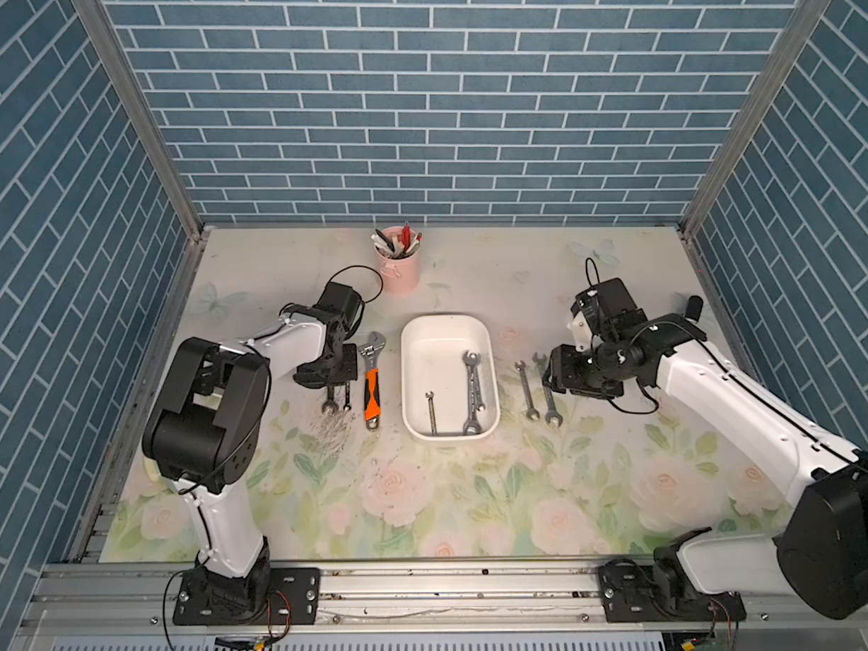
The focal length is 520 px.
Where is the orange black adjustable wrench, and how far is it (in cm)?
(376, 342), 101.9 cm
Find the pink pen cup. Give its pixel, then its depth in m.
(394, 276), 1.045 m
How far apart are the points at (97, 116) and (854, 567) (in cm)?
115.9
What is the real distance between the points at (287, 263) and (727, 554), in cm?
93.2
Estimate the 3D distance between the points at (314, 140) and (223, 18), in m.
0.277
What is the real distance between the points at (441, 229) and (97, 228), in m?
0.692
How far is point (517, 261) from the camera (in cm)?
116.5
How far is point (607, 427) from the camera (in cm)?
92.2
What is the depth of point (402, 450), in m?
0.893
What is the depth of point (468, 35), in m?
0.920
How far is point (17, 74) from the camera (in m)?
0.726
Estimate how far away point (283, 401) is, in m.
0.947
